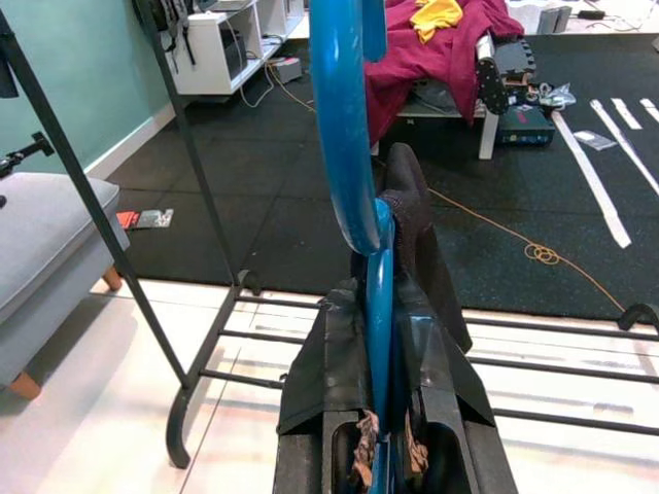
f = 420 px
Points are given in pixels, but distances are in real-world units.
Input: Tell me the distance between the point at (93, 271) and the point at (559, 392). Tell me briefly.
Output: About 110.5 centimeters, straight-line.
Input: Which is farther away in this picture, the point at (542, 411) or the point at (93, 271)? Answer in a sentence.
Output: The point at (93, 271) is farther.
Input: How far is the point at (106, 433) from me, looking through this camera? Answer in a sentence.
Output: I'd say 88.6 centimeters.
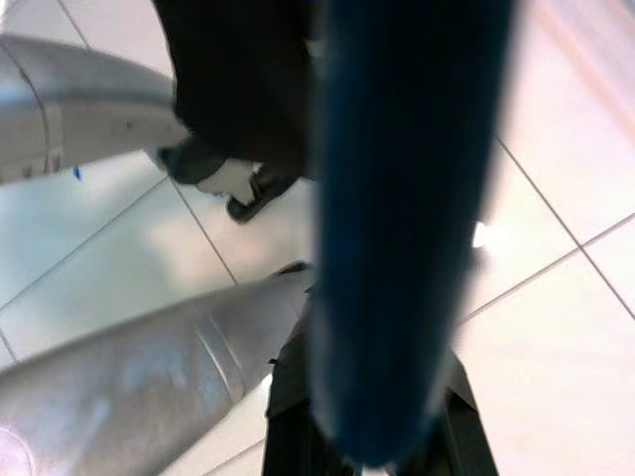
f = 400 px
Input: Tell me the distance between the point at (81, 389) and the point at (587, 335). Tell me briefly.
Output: About 71.4 centimeters, straight-line.
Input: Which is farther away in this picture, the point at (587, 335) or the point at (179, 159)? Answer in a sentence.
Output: The point at (587, 335) is farther.
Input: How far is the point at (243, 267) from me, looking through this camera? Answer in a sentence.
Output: I'd say 77.7 centimeters.
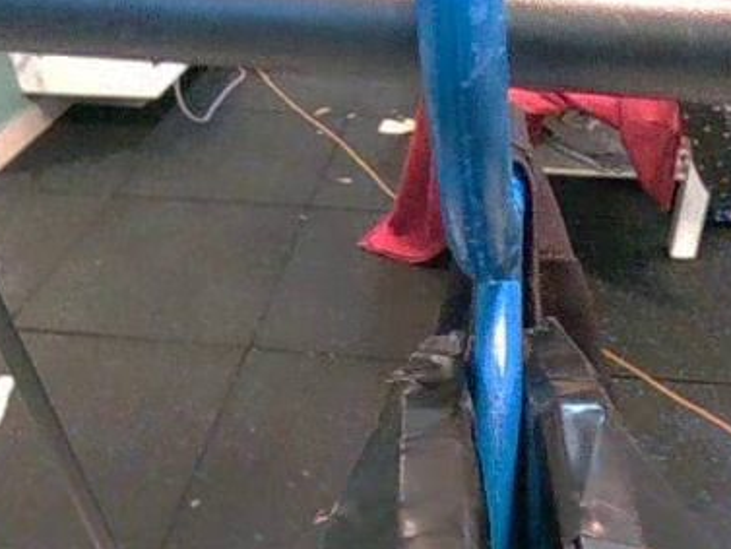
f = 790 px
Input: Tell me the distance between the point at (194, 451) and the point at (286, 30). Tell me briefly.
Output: About 110.0 centimeters, straight-line.
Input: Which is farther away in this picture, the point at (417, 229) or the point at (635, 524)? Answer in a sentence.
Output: The point at (417, 229) is farther.
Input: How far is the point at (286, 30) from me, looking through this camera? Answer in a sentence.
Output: I'd say 10.8 centimeters.
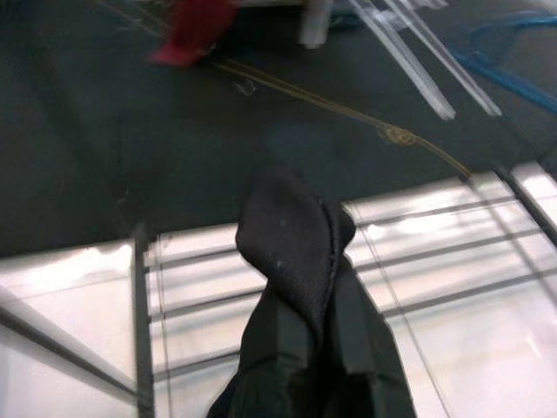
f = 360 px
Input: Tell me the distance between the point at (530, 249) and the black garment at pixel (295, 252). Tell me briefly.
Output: About 110.7 centimeters, straight-line.
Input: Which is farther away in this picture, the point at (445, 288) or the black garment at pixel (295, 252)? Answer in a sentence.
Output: The point at (445, 288) is farther.
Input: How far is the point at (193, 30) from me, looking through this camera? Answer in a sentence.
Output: I'd say 113.0 centimeters.
